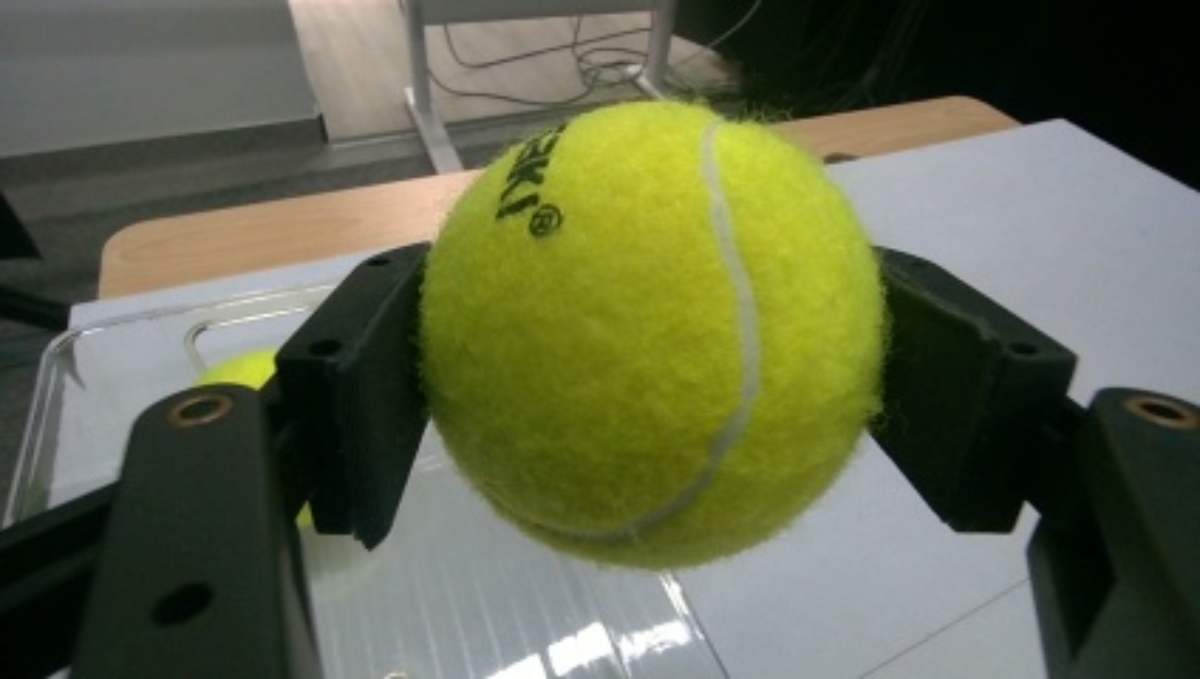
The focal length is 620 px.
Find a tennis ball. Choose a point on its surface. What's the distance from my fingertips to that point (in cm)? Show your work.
Where the fingertips would meet: at (626, 313), depth ≈ 10.8 cm
Tennis ball: at (652, 295), depth ≈ 7.4 cm
Ahead = object depth - fingertip depth = 7.4 - 10.8 = -3.4 cm
Right of the fingertips ≈ 0.2 cm
Down from the fingertips ≈ -0.1 cm
Straight-line distance = √(ahead² + right² + down²) = √((-3.4)² + 0.2² + (-0.1)²) = 3.4 cm
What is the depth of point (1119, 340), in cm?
37.6
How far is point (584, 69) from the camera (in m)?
2.161
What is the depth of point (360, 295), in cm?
9.0
